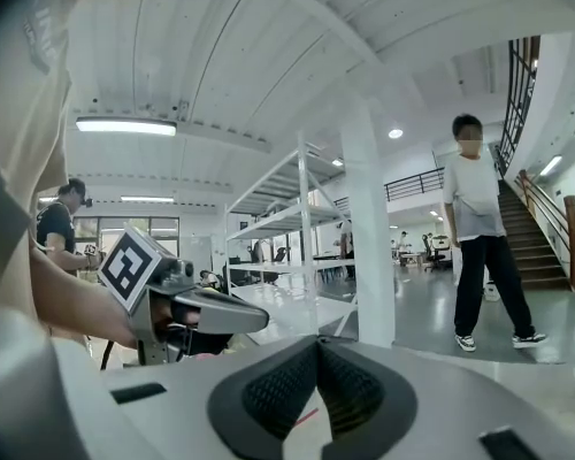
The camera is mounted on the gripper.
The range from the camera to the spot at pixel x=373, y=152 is 52.2 inches.
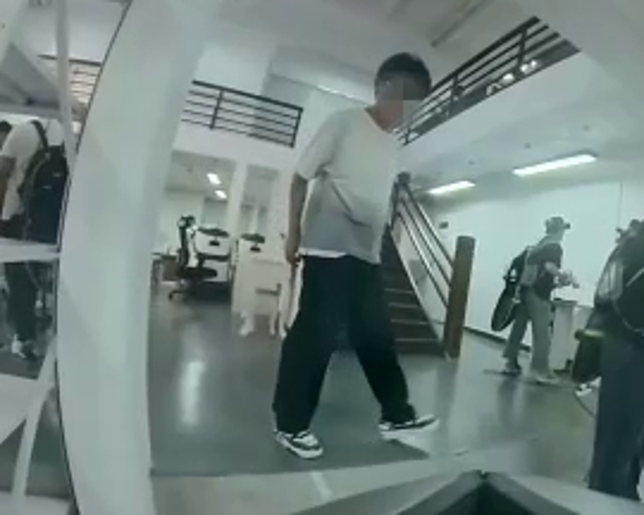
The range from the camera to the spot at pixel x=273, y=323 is 155.9 inches.
